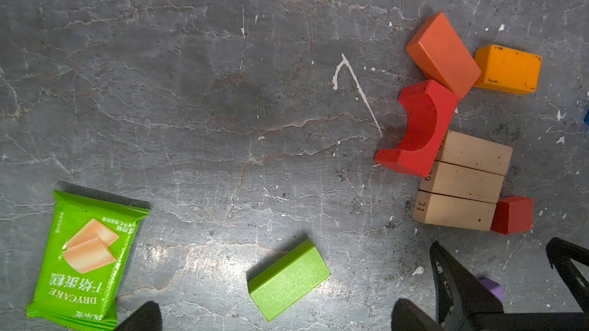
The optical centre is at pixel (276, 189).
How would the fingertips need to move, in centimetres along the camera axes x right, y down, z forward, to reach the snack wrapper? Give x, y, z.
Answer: (-12.0, -0.4, 5.5)
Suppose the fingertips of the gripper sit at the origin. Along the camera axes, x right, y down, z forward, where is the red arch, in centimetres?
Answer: (11.3, -9.0, 9.3)
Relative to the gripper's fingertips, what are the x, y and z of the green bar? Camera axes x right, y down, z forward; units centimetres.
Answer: (1.0, 2.0, 8.8)
